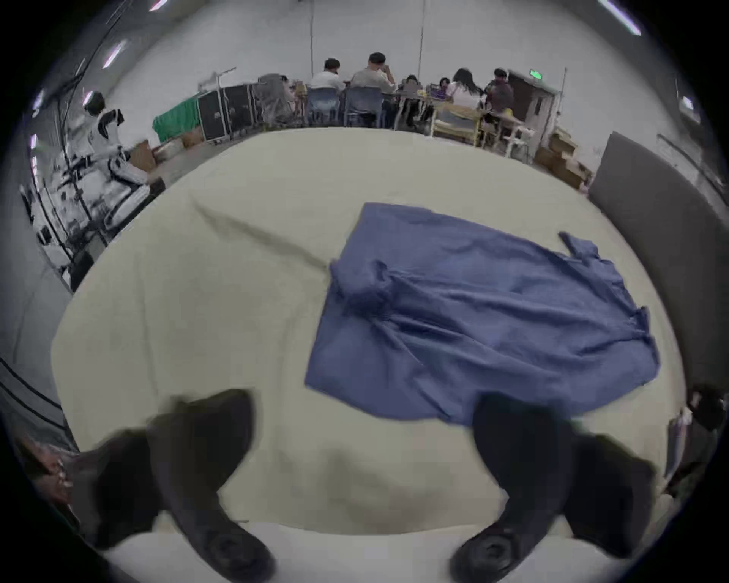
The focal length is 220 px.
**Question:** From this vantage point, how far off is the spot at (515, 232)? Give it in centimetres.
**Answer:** I'd say 33.6 centimetres.

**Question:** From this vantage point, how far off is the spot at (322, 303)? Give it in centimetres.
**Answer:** I'd say 22.9 centimetres.

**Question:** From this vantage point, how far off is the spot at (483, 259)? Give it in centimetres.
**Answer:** I'd say 27.3 centimetres.

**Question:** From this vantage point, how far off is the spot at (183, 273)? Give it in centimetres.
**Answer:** I'd say 25.4 centimetres.

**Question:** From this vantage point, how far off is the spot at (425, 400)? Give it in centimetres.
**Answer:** I'd say 17.6 centimetres.

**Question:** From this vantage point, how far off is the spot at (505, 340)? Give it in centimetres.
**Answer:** I'd say 20.1 centimetres.

